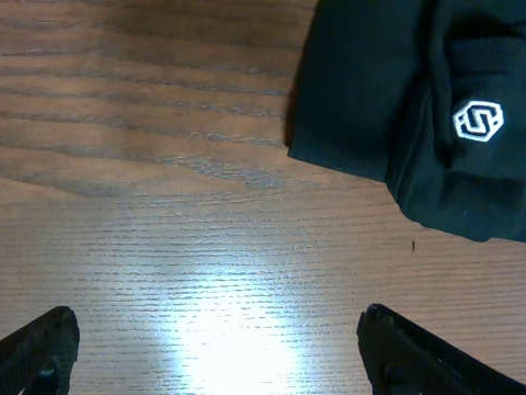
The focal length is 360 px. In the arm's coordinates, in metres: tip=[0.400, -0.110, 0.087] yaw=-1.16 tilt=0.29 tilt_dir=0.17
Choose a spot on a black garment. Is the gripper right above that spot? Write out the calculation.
Black garment: pixel (410, 59)
Where the gripper would land: (204, 230)
Gap right in the picture ~ 0.099 m
Gap up in the picture ~ 0.088 m
Picture right, in the arm's axes = (cos(yaw), sin(yaw)) = (cos(-1.16), sin(-1.16)) = (0.399, -0.917)
Picture up, in the arm's axes = (-sin(yaw), cos(yaw)) = (0.917, 0.399)
Move = gap right * picture right + gap up * picture up = 0.099 * (0.399, -0.917) + 0.088 * (0.917, 0.399) = (0.120, -0.056) m
New position = tip + move = (0.400, -0.110) + (0.120, -0.056) = (0.520, -0.166) m
Distance to move = sqrt(0.120**2 + (-0.056)**2) = 0.132 m
Lined up (within 0.02 m)? 0.132 >= 0.02, so no
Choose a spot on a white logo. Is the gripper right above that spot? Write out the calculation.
White logo: pixel (478, 119)
Where the gripper would land: (204, 230)
Gap right in the picture ~ 0.114 m
Gap up in the picture ~ 0.058 m
Picture right, in the arm's axes = (cos(yaw), sin(yaw)) = (cos(-1.16), sin(-1.16)) = (0.399, -0.917)
Picture up, in the arm's axes = (-sin(yaw), cos(yaw)) = (0.917, 0.399)
Move = gap right * picture right + gap up * picture up = 0.114 * (0.399, -0.917) + 0.058 * (0.917, 0.399) = (0.099, -0.081) m
New position = tip + move = (0.400, -0.110) + (0.099, -0.081) = (0.499, -0.191) m
Distance to move = sqrt(0.099**2 + (-0.081)**2) = 0.128 m
Lined up (within 0.02 m)? 0.128 >= 0.02, so no
